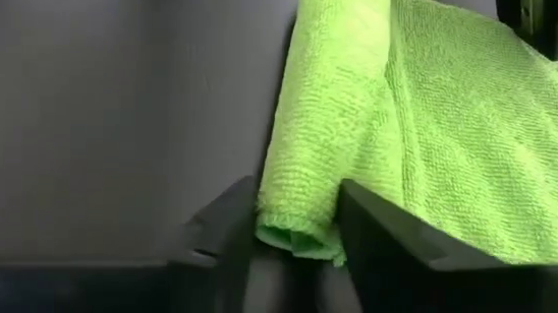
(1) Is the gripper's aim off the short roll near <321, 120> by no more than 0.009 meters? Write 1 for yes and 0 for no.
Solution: 0
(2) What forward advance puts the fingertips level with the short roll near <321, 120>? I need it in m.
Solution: It's 0.009 meters.
